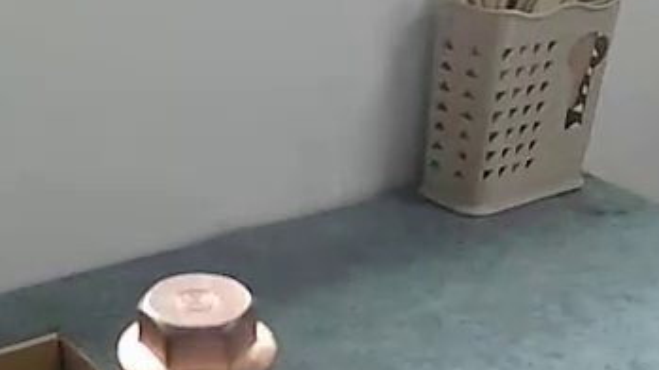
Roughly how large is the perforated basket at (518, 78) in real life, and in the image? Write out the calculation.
True size ≈ 15.0 cm
Edge pixels: (509, 206), (527, 16)
Apparent size = √((527 − 509)² + (206 − 16)²) = 191 px
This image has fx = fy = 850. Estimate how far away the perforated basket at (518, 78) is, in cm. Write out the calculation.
Distance = focal length × true size / apparent size = 850 × 15.0 / 191 = 66.8 cm
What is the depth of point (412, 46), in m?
0.650
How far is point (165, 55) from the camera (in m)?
0.538
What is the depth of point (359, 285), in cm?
56.8
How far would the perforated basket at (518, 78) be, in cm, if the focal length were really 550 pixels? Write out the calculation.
Distance = focal length × true size / apparent size = 550 × 15.0 / 191 = 43.2 cm
